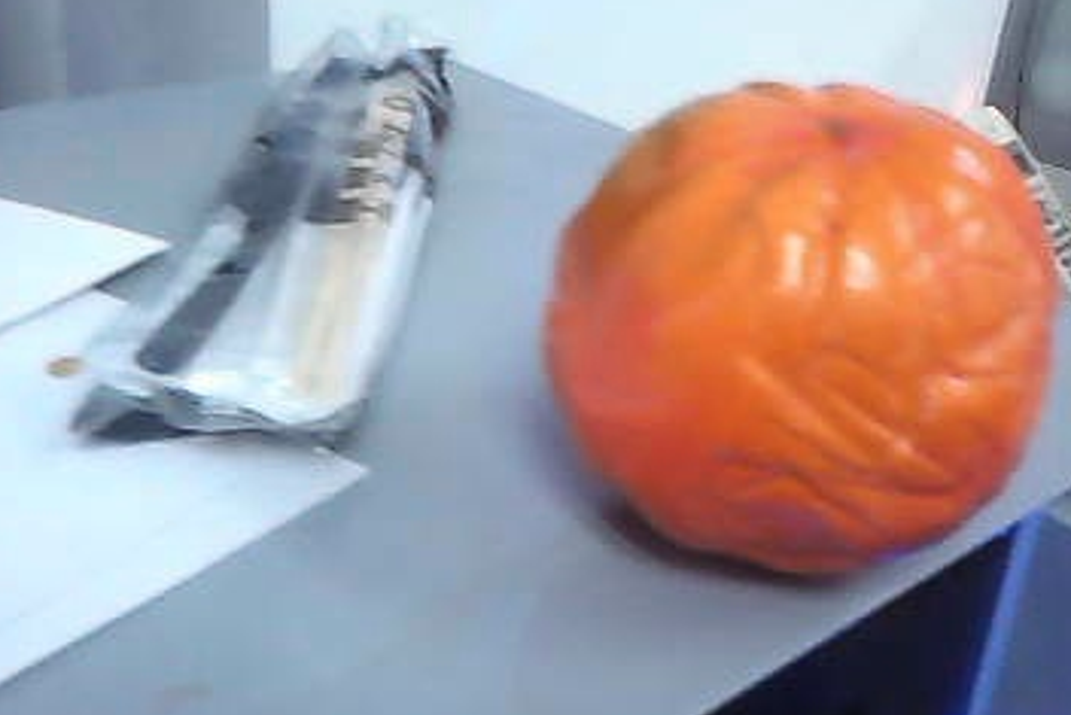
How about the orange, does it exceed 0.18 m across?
no
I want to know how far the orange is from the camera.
0.181 m
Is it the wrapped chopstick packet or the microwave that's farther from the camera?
the wrapped chopstick packet
